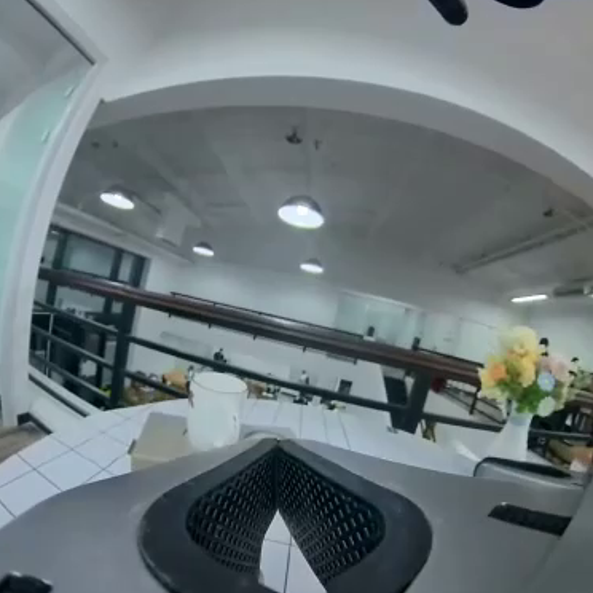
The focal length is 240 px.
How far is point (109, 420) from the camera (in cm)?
38.3
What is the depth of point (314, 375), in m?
6.216
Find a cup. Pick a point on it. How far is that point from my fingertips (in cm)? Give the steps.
Where the fingertips would meet: pixel (287, 433), depth ≈ 11.0 cm
Cup: pixel (217, 396), depth ≈ 27.7 cm
Ahead = object depth - fingertip depth = 27.7 - 11.0 = 16.7 cm
Right of the fingertips ≈ -7.2 cm
Down from the fingertips ≈ 3.4 cm
Total distance = √(ahead² + right² + down²) = √(16.7² + (-7.2)² + 3.4²) = 18.5 cm
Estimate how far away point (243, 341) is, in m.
6.343
